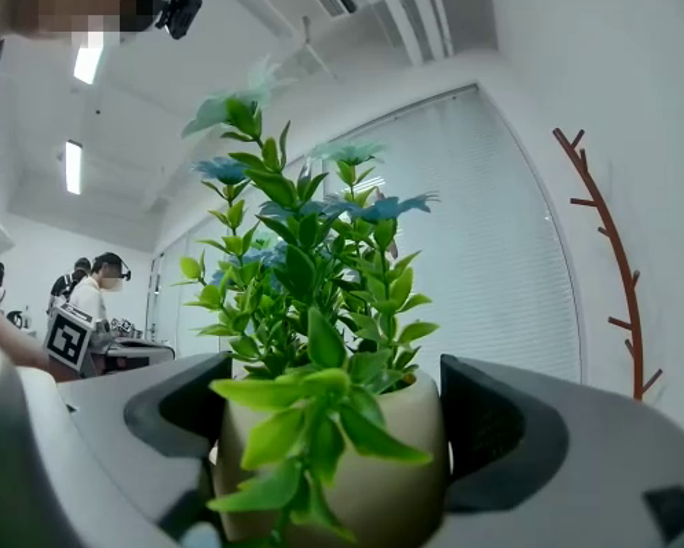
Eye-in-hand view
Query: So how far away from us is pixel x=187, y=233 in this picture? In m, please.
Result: 2.03
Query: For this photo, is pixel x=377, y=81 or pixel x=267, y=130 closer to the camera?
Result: pixel x=377, y=81
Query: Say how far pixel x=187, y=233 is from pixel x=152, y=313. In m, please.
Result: 1.52
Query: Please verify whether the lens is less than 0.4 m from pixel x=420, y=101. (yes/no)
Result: No.
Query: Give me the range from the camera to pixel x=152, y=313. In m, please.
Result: 2.42
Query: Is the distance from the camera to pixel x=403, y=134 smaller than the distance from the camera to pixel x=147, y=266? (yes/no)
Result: Yes.
